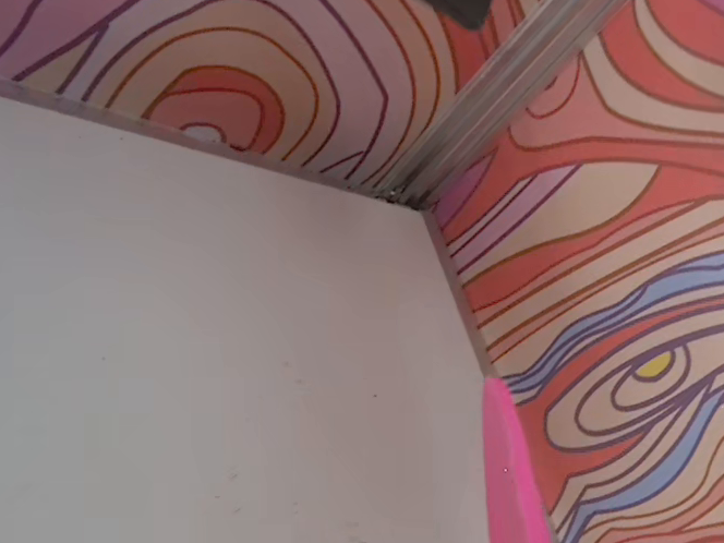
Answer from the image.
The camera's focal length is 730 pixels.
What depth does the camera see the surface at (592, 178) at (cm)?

61.5 cm

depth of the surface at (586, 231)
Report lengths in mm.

613 mm

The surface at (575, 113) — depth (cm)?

63.5 cm

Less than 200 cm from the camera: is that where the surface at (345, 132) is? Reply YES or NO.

YES

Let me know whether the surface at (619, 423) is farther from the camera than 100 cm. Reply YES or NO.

NO

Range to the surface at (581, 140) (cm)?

62.7 cm

